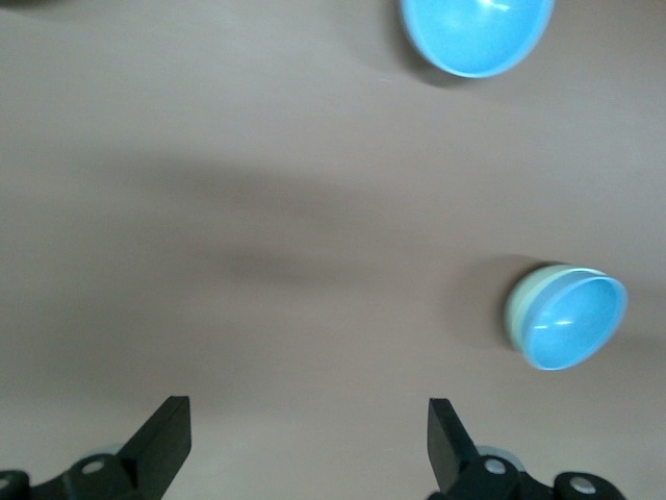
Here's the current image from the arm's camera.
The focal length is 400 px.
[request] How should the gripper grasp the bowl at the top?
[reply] Pinch it by the rim.
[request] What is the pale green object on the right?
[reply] It is a bowl with a blue one nested inside it.
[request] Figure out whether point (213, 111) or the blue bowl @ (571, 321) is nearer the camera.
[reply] point (213, 111)
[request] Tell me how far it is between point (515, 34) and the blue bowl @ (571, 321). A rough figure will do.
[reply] approximately 14 inches
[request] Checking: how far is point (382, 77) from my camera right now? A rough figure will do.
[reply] approximately 16 inches
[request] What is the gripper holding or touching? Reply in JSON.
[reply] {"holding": null, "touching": null}
